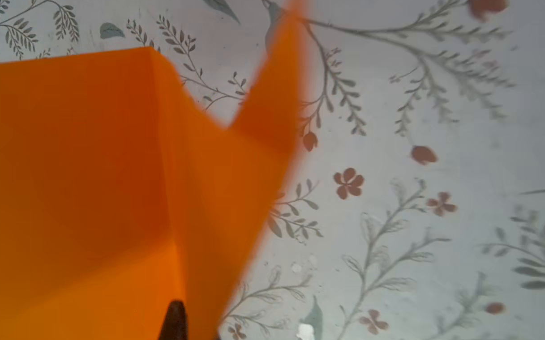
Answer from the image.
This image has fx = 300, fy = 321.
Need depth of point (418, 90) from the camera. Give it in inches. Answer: Estimated at 7.3 inches.
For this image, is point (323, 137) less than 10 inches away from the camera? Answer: Yes
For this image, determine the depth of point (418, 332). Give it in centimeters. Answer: Around 20.7 centimeters.
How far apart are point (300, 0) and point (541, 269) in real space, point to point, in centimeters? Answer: Somewhere around 17.8 centimeters.
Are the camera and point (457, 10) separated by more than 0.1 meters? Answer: Yes
